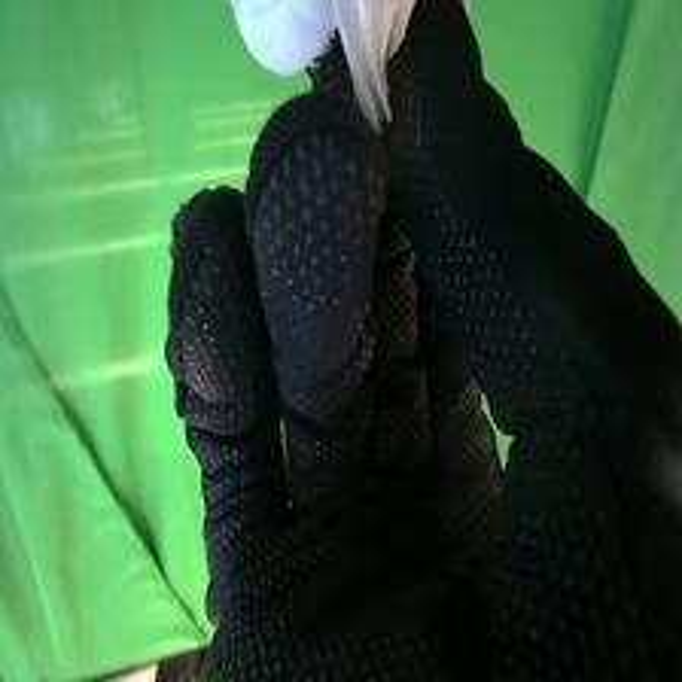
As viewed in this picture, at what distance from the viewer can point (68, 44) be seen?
590 millimetres

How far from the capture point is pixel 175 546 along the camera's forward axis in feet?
2.919

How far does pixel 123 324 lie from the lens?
0.728 meters

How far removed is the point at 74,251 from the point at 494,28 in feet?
2.847

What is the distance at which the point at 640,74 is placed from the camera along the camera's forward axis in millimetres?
753

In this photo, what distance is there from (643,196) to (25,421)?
1448 mm

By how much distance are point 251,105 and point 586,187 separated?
31.03 inches

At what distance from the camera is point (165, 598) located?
3.011 ft

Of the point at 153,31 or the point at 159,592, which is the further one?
the point at 159,592

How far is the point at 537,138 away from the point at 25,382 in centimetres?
113.7

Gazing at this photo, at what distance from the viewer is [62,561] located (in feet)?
2.658

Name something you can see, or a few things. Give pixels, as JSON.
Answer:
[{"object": "white flower", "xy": [287, 28]}]

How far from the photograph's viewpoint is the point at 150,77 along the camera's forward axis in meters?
0.630

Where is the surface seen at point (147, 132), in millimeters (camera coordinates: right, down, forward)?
(-377, -222, 654)

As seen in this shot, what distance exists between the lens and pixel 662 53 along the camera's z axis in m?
0.748

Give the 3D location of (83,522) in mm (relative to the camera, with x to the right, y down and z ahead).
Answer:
(-615, 244, 804)
